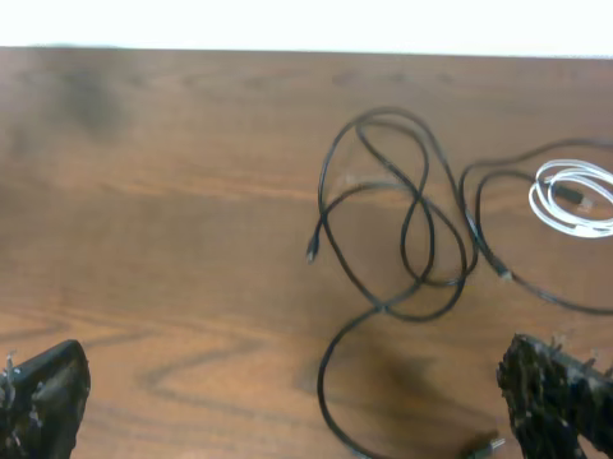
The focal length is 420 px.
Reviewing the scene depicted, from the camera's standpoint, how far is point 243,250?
453 mm

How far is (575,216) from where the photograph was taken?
1.583 feet

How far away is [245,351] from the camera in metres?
0.384

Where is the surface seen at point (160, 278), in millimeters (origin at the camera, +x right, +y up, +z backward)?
(-155, -52, -431)

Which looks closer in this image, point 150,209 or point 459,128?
point 150,209

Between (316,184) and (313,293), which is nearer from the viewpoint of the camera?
(313,293)

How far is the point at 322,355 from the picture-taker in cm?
38.2

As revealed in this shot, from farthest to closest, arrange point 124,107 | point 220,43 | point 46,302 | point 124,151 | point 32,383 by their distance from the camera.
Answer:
point 220,43
point 124,107
point 124,151
point 46,302
point 32,383

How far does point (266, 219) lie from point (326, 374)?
0.189 metres

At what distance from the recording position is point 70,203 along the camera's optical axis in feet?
1.624

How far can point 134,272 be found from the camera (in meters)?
0.435

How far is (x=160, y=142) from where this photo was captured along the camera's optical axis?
22.12 inches

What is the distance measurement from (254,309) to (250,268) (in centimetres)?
4.8

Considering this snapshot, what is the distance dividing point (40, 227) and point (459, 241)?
1.581 feet

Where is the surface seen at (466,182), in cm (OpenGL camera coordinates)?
(19.6, 5.7, -51.6)

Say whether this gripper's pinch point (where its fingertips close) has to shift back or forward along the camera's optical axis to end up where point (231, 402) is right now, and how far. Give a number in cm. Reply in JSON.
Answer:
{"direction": "forward", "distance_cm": 26.1}

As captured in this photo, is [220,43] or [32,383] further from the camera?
[220,43]

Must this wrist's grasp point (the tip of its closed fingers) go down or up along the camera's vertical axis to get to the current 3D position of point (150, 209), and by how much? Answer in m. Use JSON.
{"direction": "up", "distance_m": 0.058}

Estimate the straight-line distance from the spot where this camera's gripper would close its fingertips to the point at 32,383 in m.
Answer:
0.051

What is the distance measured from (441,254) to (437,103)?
26.7cm

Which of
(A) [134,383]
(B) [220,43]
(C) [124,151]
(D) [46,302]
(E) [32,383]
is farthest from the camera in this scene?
(B) [220,43]

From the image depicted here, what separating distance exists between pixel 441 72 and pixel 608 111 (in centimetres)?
23.7

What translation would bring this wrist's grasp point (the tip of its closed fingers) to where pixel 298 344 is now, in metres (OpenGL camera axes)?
(-0.004, -0.073, -0.293)

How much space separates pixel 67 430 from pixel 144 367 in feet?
1.043

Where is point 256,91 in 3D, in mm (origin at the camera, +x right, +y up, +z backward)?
(-78, 213, -634)

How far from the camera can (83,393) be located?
91mm

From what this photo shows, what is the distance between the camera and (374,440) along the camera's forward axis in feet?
1.112
